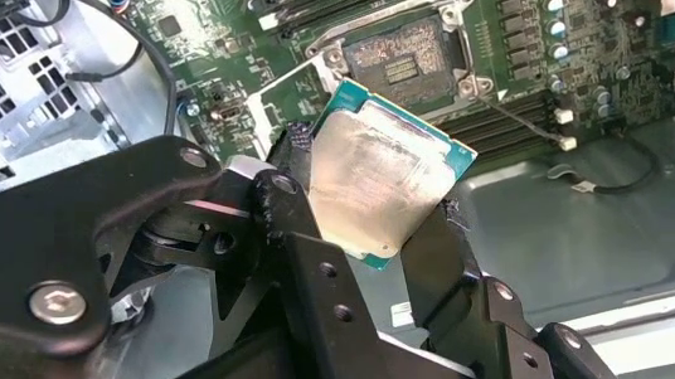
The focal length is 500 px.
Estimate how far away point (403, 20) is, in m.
0.29
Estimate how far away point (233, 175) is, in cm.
11.6
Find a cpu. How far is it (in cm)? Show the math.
Pixel: (382, 176)
Opposite edges: (311, 144), (429, 212)
Apparent size = √((429 − 311)² + (212 − 144)²) = 136 px
True size ≈ 4.1 cm
Distance from the camera = focal length × true size / apparent size = 500 × 4.1 / 136 = 15.1 cm
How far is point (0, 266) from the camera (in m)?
0.06
